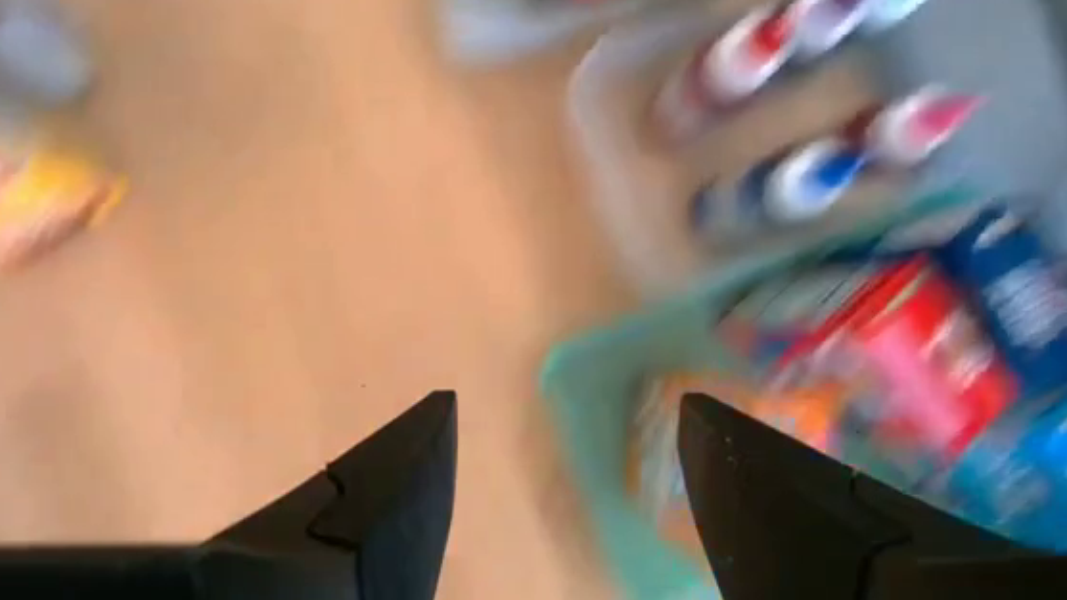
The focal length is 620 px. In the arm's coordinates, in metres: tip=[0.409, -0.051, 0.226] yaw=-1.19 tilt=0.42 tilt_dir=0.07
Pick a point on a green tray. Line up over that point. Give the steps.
Green tray: at (600, 388)
Spot straight below the gripper: (477, 362)
Error right in the picture ~ 0.070 m
Error up in the picture ~ -0.014 m
Picture right, in the arm's axes = (cos(yaw), sin(yaw)) = (cos(-1.19), sin(-1.19)) = (0.372, -0.928)
Picture up, in the arm's axes = (-sin(yaw), cos(yaw)) = (0.928, 0.372)
Move = error right * picture right + error up * picture up = 0.070 * (0.372, -0.928) + (-0.014) * (0.928, 0.372) = (0.013, -0.070) m
Goal = tip + move = (0.409, -0.051) + (0.013, -0.070) = (0.422, -0.121) m
Length of the move = sqrt(0.013**2 + (-0.070)**2) = 0.071 m
Lined up before the move (within 0.02 m)? 0.071 >= 0.02, so no
